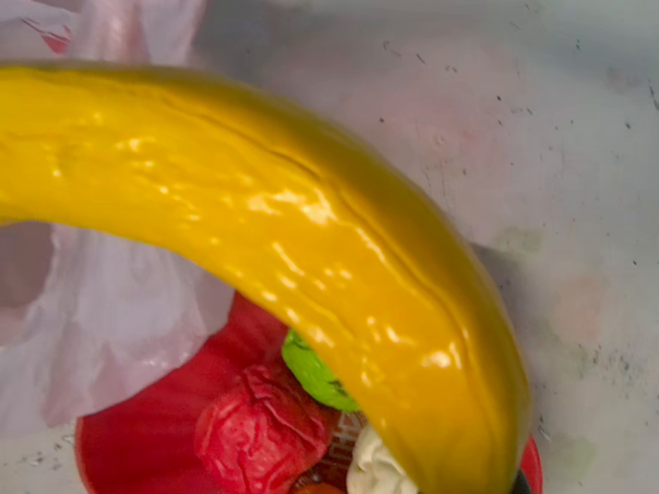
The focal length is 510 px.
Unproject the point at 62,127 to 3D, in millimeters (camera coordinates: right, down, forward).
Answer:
(-35, -16, 82)

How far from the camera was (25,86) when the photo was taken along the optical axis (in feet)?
0.27

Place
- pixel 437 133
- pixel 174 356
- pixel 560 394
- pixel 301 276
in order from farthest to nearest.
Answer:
1. pixel 437 133
2. pixel 560 394
3. pixel 174 356
4. pixel 301 276

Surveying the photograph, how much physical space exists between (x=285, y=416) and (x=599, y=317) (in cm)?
22.1

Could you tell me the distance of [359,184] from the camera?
2.89 inches

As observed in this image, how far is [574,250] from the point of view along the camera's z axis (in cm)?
35.1

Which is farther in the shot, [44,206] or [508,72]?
[508,72]

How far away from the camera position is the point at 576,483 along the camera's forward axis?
0.32 metres

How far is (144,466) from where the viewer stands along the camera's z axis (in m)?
0.34

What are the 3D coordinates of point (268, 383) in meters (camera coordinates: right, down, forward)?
(-0.030, 0.071, 0.312)

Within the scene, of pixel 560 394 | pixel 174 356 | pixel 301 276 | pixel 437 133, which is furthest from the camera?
pixel 437 133

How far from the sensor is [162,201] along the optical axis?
0.08 metres

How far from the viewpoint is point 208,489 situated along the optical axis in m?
0.36

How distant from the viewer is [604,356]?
0.33m

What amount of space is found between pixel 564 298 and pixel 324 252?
1.062 ft

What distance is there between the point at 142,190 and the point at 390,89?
1.141 ft

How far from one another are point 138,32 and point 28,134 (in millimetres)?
156

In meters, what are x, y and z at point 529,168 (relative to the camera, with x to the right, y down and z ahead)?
(0.155, -0.056, 0.369)

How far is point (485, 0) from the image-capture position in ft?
1.33

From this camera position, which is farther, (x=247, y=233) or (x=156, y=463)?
(x=156, y=463)

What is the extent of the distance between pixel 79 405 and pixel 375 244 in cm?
27.4

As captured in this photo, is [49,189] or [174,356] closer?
[49,189]
